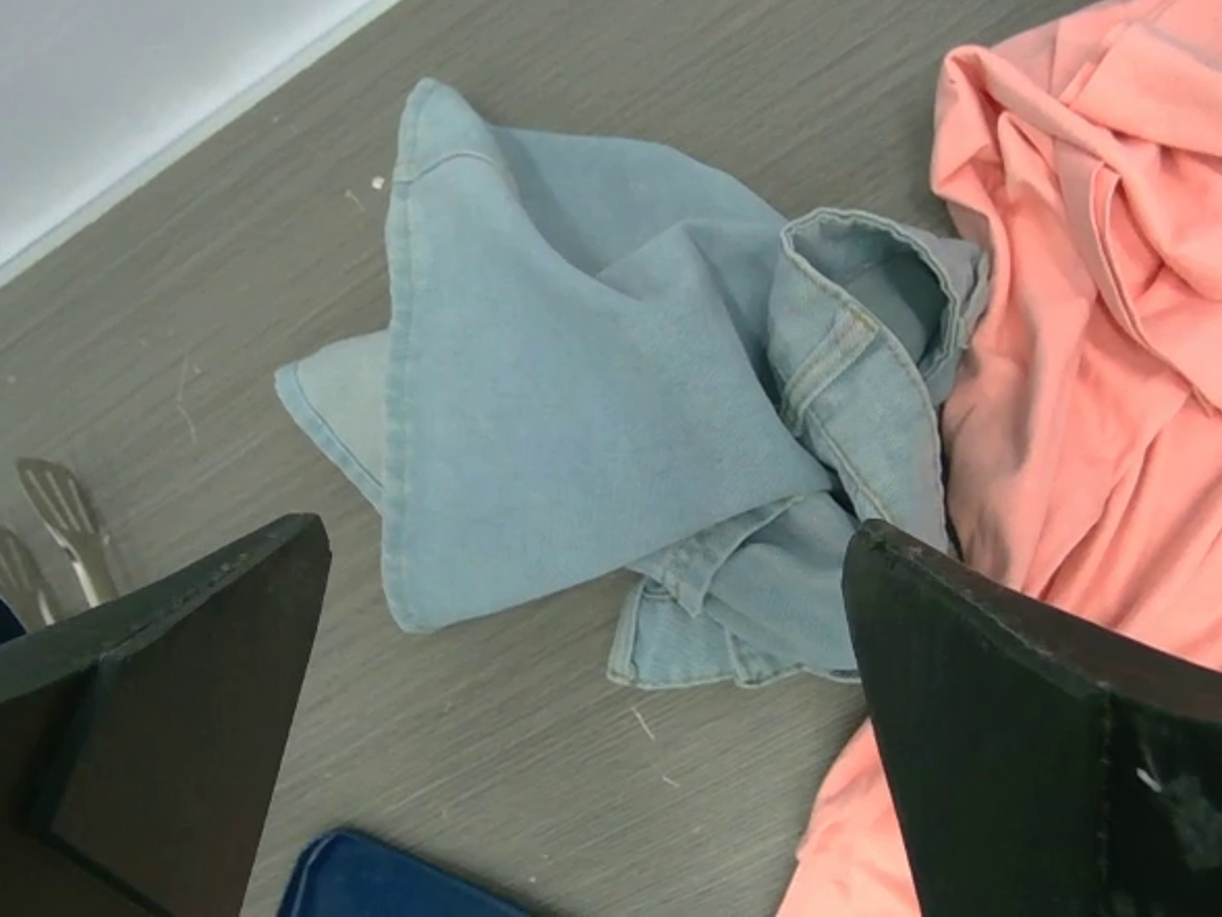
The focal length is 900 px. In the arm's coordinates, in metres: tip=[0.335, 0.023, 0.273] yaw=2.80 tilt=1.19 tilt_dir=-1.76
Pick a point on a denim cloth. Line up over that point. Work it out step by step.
Denim cloth: at (598, 399)
Spot straight below the gripper: (771, 620)
Offset right in the image ≈ -0.060 m
Offset up in the image ≈ 0.086 m
Image right, in the arm's axes = (cos(yaw), sin(yaw)) = (cos(2.80), sin(2.80)) = (-0.942, 0.335)
Image up, in the arm's axes = (-sin(yaw), cos(yaw)) = (-0.335, -0.942)
Move = offset right × image right + offset up × image up = -0.060 × (-0.942, 0.335) + 0.086 × (-0.335, -0.942) = (0.028, -0.101) m
New position = tip + move = (0.335, 0.023) + (0.028, -0.101) = (0.363, -0.078) m
Distance to move = √(0.028² + (-0.101)²) = 0.105 m
Lined up to begin with (within 0.02 m)? 0.105 ≥ 0.02, so no
